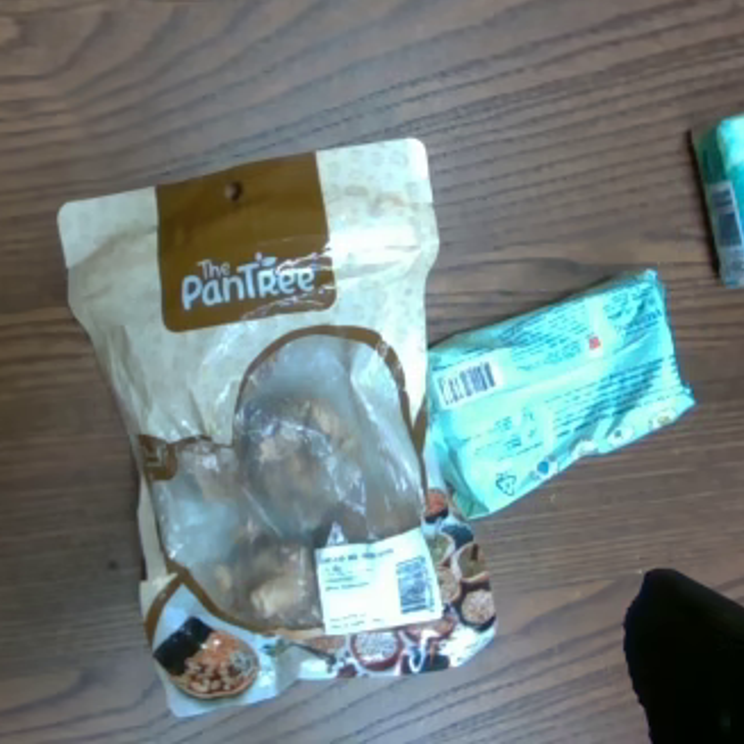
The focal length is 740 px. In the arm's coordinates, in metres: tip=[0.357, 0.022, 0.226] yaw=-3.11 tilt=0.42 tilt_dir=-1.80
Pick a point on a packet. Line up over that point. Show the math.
Packet: pixel (246, 269)
Spot straight below the gripper: (219, 396)
Gap right in the picture ~ 0.011 m
Gap up in the picture ~ 0.050 m
Picture right, in the arm's axes = (cos(yaw), sin(yaw)) = (cos(-3.11), sin(-3.11)) = (-1.000, -0.032)
Picture up, in the arm's axes = (-sin(yaw), cos(yaw)) = (0.032, -1.000)
Move = gap right * picture right + gap up * picture up = 0.011 * (-1.000, -0.032) + 0.050 * (0.032, -1.000) = (-0.009, -0.050) m
Target = tip + move = (0.357, 0.022) + (-0.009, -0.050) = (0.348, -0.028) m
Distance to move = sqrt((-0.009)**2 + (-0.050)**2) = 0.051 m
Lined up before the move (within 0.02 m)? 0.051 >= 0.02, so no
